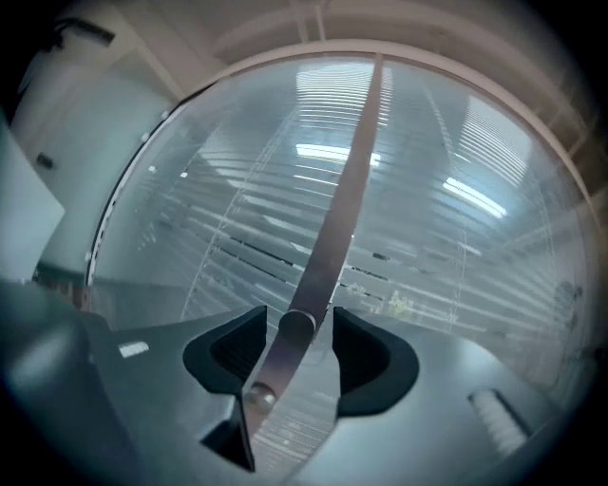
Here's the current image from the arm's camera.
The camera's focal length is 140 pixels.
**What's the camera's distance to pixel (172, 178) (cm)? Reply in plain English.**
Pixel (172, 178) lies at roughly 35.7 cm from the camera.

